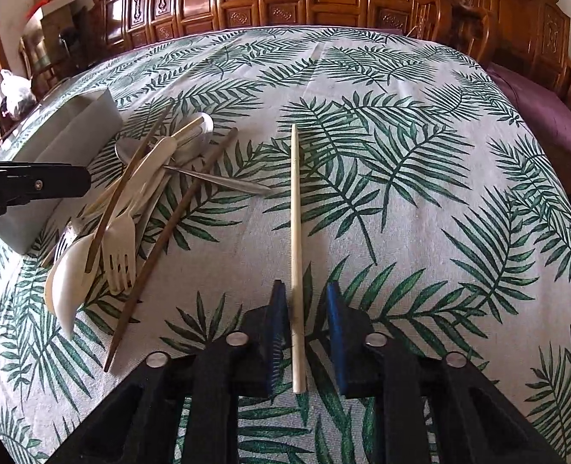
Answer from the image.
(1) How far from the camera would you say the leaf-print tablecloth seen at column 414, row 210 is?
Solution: 153mm or so.
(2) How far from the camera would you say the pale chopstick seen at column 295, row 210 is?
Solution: 157mm or so.
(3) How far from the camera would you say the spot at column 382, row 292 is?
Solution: 126mm or so.
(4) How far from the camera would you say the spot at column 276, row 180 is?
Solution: 177mm or so.
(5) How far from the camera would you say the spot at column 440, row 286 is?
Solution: 123mm or so.
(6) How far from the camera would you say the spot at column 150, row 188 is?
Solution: 174mm or so.
